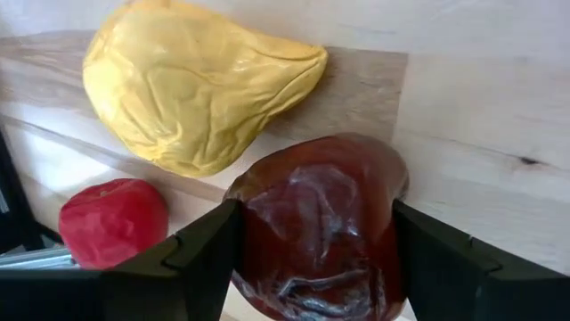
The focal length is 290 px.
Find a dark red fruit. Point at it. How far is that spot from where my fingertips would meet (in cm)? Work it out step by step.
Where the fingertips would meet: pixel (312, 210), depth ≈ 10.9 cm
Dark red fruit: pixel (317, 222), depth ≈ 8.6 cm
Ahead = object depth - fingertip depth = 8.6 - 10.9 = -2.3 cm
Right of the fingertips ≈ -0.1 cm
Down from the fingertips ≈ 0.0 cm
Straight-line distance = √(ahead² + right² + down²) = √((-2.3)² + (-0.1)² + 0.0²) = 2.3 cm
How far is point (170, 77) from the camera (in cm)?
9.7
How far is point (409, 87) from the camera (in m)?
0.12
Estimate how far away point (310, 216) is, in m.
0.09
